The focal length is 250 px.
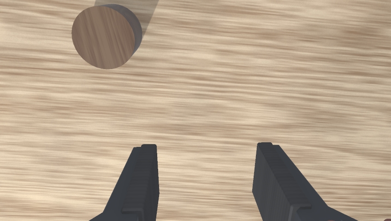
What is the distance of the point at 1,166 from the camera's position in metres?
0.225

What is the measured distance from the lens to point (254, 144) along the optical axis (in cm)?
22.6

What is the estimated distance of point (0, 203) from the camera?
242 millimetres

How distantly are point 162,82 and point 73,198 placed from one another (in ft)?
0.482

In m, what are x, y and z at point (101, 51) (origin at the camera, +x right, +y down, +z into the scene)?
(-0.058, -0.036, 0.156)

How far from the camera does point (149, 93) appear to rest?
0.663 feet

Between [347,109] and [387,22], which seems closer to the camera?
[387,22]

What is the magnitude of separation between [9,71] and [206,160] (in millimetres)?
171

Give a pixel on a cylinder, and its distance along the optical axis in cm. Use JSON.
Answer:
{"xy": [106, 35], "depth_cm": 15.3}

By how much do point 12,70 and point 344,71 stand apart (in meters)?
0.255

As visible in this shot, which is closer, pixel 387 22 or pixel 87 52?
pixel 87 52

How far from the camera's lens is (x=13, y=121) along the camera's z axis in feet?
0.680

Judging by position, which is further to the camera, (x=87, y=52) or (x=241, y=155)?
(x=241, y=155)

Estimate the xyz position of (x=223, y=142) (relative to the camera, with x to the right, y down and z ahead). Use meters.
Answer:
(0.025, 0.029, 0.224)

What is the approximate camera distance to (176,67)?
194 millimetres

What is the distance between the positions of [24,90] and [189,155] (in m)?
0.142

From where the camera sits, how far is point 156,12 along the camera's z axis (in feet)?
0.581

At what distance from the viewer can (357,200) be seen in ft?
0.853
